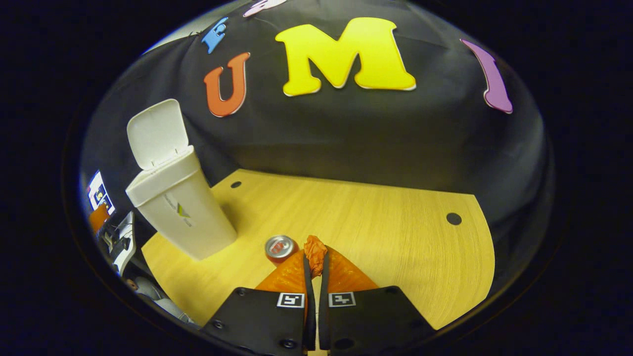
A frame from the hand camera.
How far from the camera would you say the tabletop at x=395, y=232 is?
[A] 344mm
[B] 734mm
[A]
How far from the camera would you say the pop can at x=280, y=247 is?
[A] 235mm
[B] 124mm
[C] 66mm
[A]
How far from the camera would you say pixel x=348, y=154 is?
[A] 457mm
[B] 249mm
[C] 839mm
[A]
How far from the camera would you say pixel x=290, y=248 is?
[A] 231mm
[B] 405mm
[A]
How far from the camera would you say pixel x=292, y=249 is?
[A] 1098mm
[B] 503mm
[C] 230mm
[C]
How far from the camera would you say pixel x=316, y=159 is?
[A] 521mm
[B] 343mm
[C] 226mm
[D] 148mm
[A]
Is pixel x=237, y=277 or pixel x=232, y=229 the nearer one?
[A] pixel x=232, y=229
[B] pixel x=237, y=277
[B]
